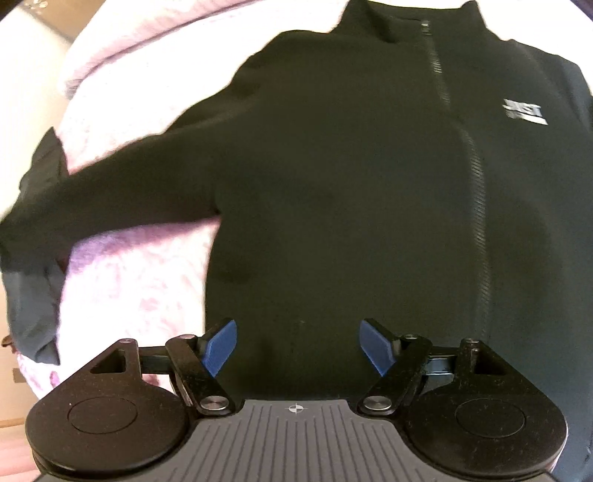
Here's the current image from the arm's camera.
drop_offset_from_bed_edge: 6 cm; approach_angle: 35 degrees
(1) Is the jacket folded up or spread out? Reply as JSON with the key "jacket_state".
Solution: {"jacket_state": "spread out"}
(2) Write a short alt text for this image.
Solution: A black jacket laid out on a pink and white bed, seen from above a gripper.
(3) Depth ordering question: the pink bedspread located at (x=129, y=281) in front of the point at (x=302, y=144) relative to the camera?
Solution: no
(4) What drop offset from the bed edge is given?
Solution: The drop offset from the bed edge is 6 cm.
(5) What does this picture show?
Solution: A black jacket with a front zip and a small light logo on the chest is spread out on a pale pink bed, with a black and grey gripper with blue-tipped fingers in the foreground.
